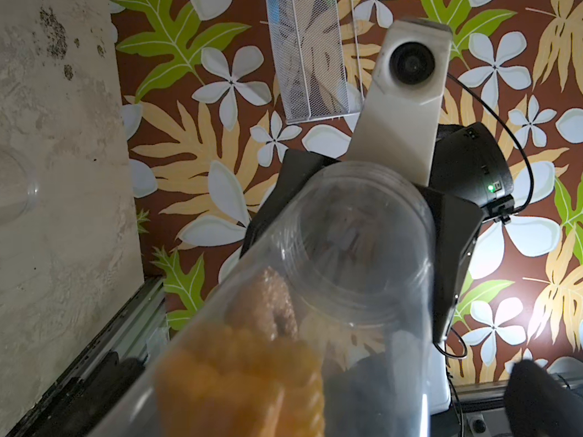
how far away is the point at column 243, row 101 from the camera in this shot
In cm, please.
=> About 69.4 centimeters.
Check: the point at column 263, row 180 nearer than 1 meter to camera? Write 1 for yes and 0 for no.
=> 1
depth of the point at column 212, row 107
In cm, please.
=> About 69.9 centimeters.
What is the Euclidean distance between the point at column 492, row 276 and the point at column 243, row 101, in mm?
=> About 606 millimeters.
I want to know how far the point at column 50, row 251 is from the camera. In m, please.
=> About 0.461 meters.
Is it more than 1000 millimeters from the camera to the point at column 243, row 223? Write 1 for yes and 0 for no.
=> 0
